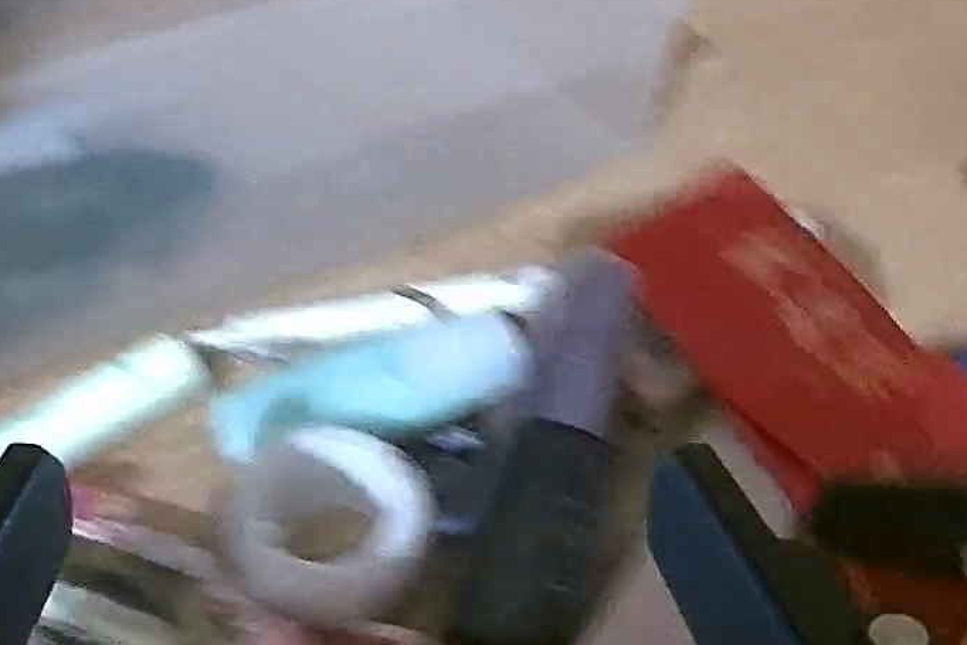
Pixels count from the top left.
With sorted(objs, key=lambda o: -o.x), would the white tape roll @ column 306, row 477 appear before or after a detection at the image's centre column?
After.
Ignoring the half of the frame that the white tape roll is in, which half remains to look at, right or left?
Right.
